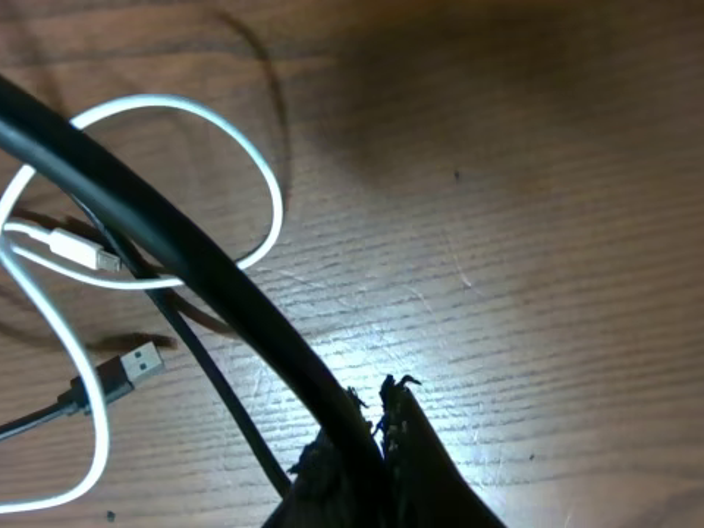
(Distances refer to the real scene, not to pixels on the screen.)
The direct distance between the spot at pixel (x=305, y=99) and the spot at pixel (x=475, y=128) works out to 56 mm.
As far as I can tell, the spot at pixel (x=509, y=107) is 152 mm from the camera.
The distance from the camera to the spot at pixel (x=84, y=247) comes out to 169 mm.
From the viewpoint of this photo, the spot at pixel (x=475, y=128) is 154 mm away.
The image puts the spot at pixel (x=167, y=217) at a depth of 56 mm.
